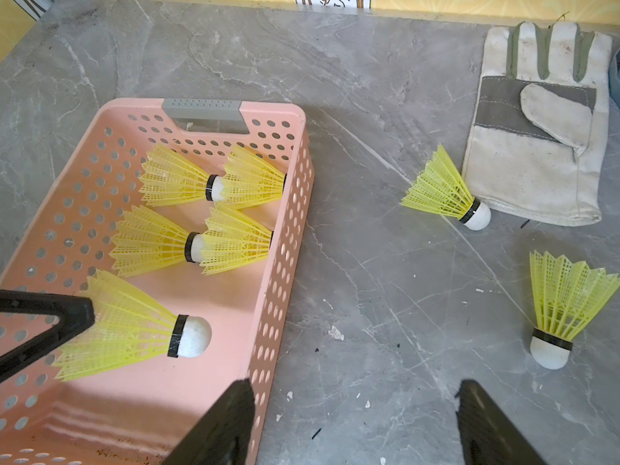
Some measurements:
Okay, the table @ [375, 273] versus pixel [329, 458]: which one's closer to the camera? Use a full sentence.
In this photo, of the table @ [375, 273] and pixel [329, 458], the one closer to the camera is pixel [329, 458].
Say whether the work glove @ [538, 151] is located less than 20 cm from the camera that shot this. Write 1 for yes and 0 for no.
0
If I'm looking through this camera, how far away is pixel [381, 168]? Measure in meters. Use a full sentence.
Pixel [381, 168] sits 0.34 m from the camera.
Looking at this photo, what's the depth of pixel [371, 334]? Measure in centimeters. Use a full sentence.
The camera sees pixel [371, 334] at a depth of 28 cm.
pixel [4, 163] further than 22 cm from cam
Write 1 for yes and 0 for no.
1
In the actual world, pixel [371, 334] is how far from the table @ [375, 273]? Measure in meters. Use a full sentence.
The estimated distance from the table @ [375, 273] to pixel [371, 334] is 0.05 m.
